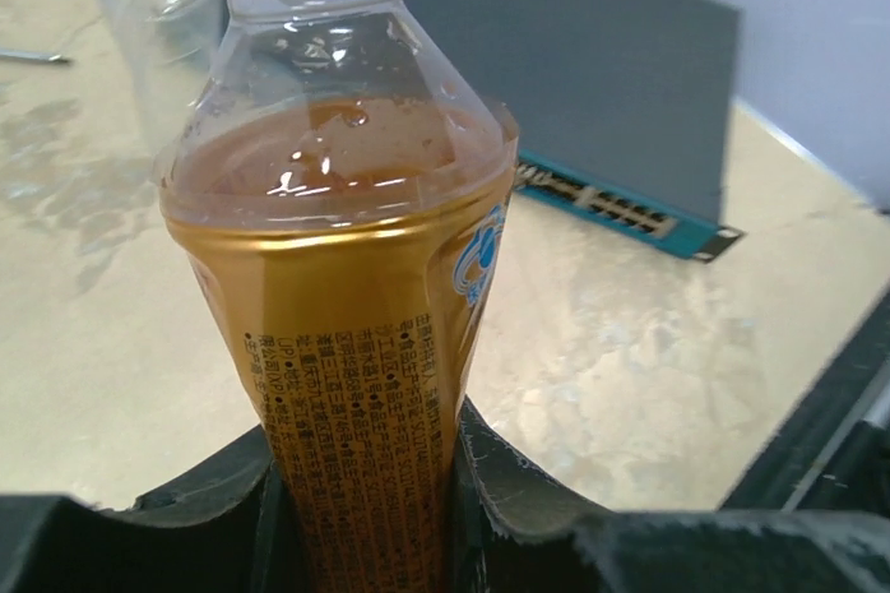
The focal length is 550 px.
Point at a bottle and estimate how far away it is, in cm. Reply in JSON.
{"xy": [341, 163], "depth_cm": 7.5}
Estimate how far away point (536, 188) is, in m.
0.43
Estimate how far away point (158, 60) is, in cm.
28.8
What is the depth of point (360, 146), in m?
0.08
